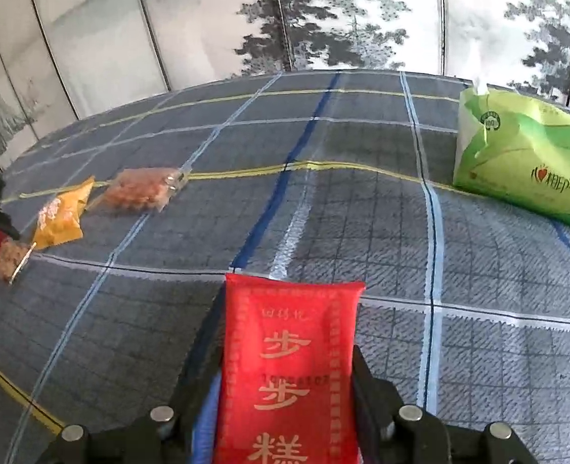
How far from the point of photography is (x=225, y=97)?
0.44 meters

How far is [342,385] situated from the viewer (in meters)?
0.09

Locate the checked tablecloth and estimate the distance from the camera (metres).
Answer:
[493, 327], 0.116 metres

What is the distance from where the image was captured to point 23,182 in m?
0.42

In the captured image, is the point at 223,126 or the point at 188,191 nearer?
the point at 188,191

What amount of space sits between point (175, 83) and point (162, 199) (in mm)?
1039

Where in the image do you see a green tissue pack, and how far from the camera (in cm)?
(538, 160), 14.6 cm

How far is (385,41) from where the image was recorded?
2.618 ft

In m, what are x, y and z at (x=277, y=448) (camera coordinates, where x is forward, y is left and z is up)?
(0.077, 0.002, -0.065)

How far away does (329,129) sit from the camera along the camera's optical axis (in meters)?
0.29

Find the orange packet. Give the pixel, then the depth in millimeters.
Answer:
(60, 218), 224 millimeters

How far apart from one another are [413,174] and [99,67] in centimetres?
130.9

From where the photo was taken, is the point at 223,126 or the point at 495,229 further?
the point at 223,126

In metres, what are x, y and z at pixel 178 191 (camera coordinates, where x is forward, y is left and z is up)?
(0.243, 0.087, 0.034)

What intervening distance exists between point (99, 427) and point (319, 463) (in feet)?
0.36

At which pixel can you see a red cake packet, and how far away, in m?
(291, 403), 0.088 m

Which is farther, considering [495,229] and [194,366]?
[495,229]

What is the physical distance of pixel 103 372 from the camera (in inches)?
5.15

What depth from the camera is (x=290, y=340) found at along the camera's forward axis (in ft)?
0.34

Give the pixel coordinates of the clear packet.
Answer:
(10, 259)

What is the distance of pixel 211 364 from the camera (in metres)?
0.10

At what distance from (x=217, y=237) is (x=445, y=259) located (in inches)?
5.32
